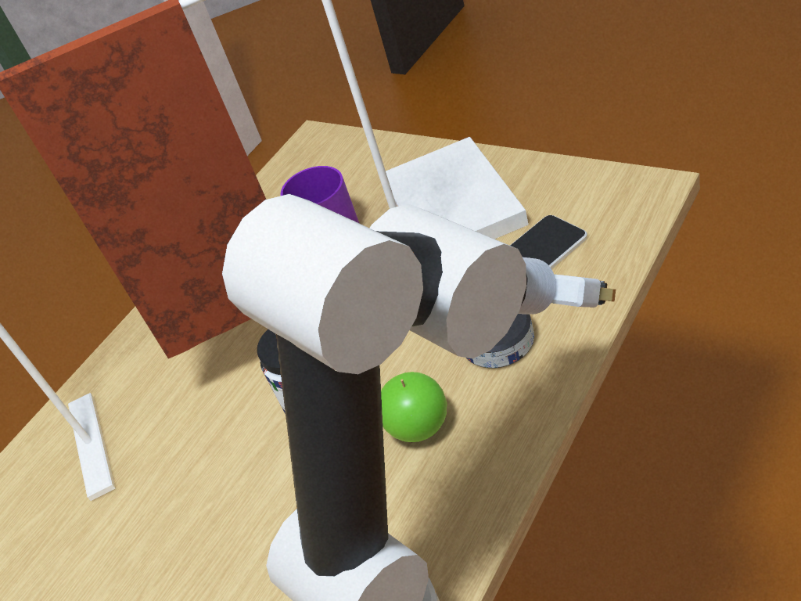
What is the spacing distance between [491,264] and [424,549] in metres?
0.346

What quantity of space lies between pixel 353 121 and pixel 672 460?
161.0cm

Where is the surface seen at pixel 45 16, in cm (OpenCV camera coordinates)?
(-137.4, -109.9, 360.1)

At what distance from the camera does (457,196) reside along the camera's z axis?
1.228 m

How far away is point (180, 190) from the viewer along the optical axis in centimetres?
94.3

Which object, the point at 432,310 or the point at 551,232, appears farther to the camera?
the point at 551,232

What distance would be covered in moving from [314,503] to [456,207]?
599 mm

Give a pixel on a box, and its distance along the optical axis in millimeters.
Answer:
[459, 189], 1237 millimeters

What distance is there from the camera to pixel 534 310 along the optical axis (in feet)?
2.655

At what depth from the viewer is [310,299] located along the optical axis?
1.877 feet

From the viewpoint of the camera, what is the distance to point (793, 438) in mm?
1810

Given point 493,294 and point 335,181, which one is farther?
point 335,181

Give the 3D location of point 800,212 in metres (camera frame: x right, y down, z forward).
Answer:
(0.960, -0.211, 2.230)

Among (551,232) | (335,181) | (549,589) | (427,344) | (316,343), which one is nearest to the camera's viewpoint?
(316,343)

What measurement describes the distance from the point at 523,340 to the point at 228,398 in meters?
0.358

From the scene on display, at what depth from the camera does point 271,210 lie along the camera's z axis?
2.049 ft

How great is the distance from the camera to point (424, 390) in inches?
37.71

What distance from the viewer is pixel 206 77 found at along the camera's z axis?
0.886m
